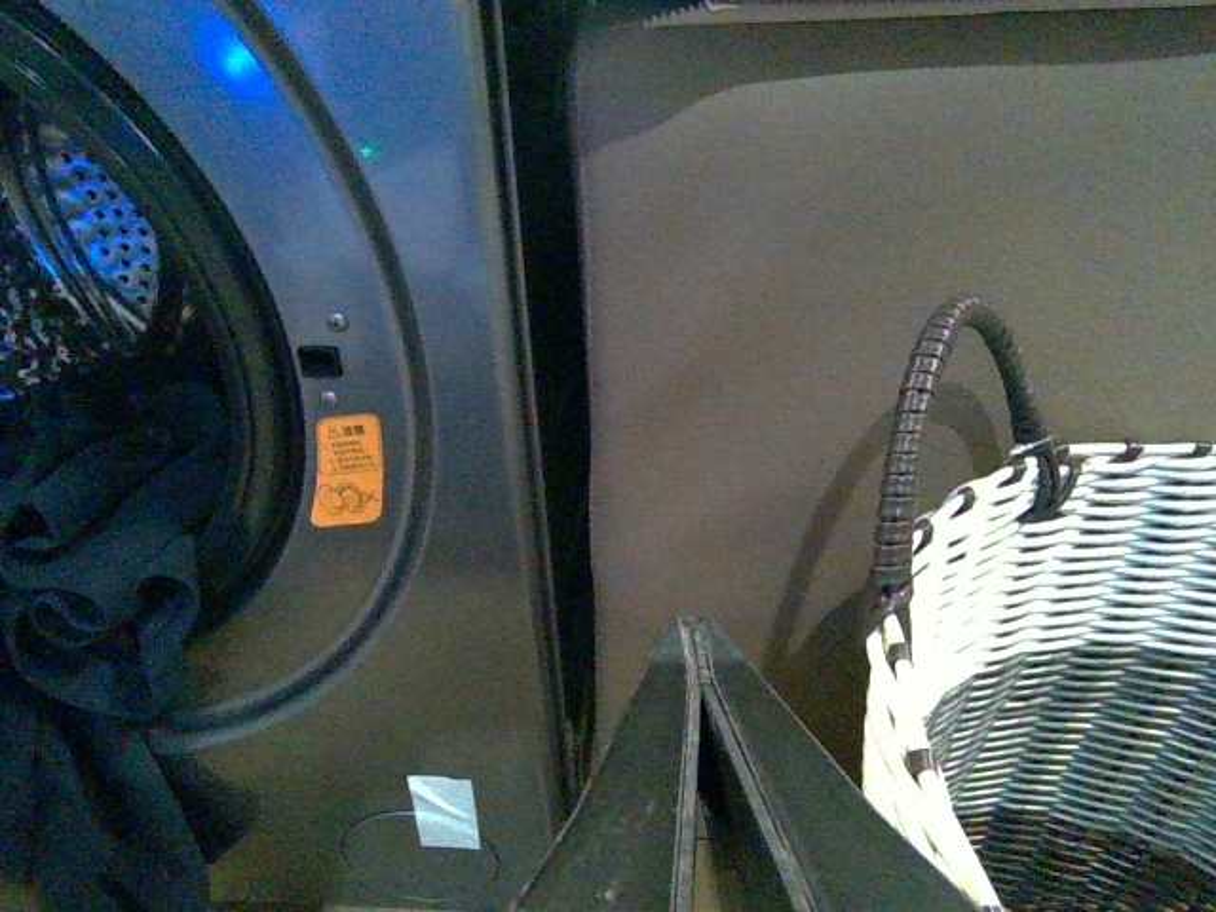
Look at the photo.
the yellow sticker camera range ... 36.9 cm
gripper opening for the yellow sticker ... 3.4 cm
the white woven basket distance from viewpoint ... 39.9 cm
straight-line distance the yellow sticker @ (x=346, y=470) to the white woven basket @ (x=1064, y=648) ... 38.4 cm
